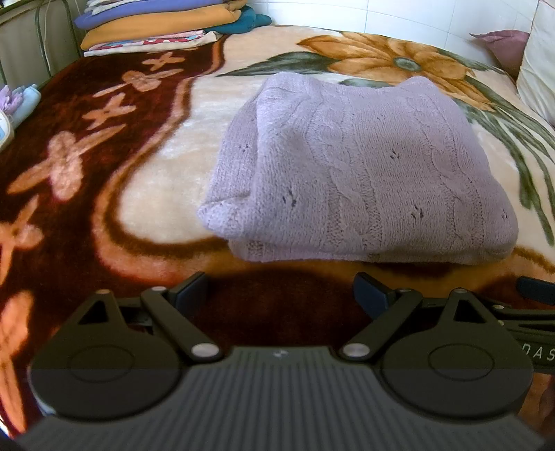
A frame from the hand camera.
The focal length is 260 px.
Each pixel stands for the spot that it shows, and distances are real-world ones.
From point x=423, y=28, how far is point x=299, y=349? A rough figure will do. Approximately 104 cm.
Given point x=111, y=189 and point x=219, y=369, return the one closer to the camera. Point x=219, y=369.
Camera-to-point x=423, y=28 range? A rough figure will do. Approximately 64 cm.
